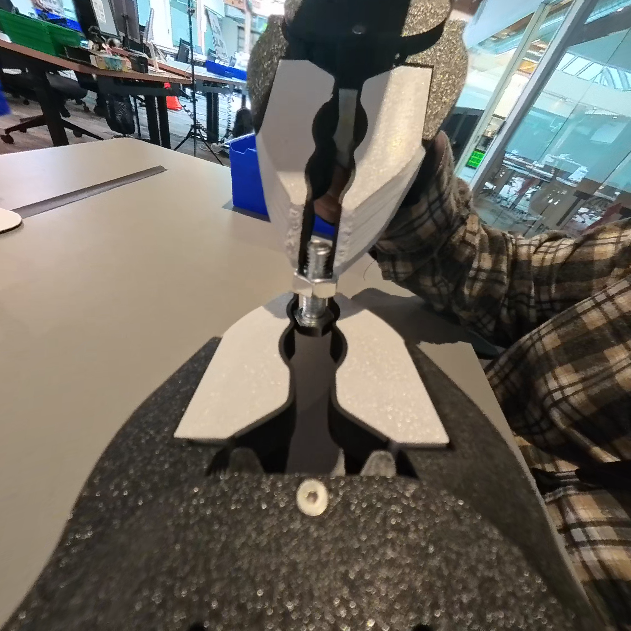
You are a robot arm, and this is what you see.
real distance the spot at pixel x=452, y=238 to the nut at x=314, y=289 (cm): 21.4
distance from camera to the nut at x=314, y=289 (cm): 9.8
distance from the spot at pixel x=490, y=329 to the spot at pixel x=362, y=196 (cm): 29.9
range delta the spot at pixel x=490, y=329 minus the spot at pixel x=362, y=196 (cm): 22.2
depth difference (the spot at pixel x=467, y=308 farther than the spot at pixel x=328, y=534) (cm): 25.5
true distance the spot at pixel x=328, y=534 to the spot at pixel x=467, y=308 (cm): 31.0
further back: the spot at pixel x=604, y=188 or the spot at pixel x=452, y=238: spot at pixel x=604, y=188
the spot at pixel x=550, y=52 z distance from camera (cm): 276.0
